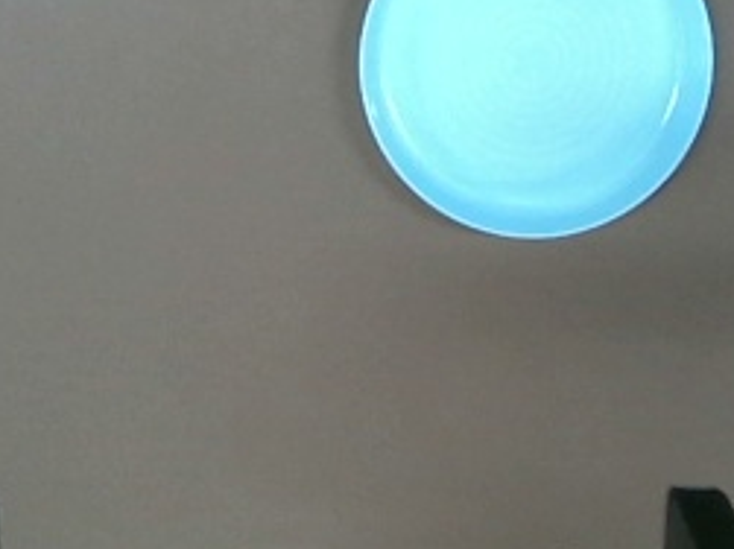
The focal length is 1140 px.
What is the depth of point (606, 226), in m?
0.625
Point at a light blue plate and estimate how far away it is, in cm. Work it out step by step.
Location: (539, 51)
Opposite edges: (361, 62), (712, 62)
Size in the image = 712 - 361 = 351 px
Actual size ≈ 18.5 cm
Distance from the camera = focal length * actual size / size in the image = 1140 * 18.5 / 351 = 60.1 cm
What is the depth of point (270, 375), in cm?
63.1
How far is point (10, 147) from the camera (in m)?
0.614
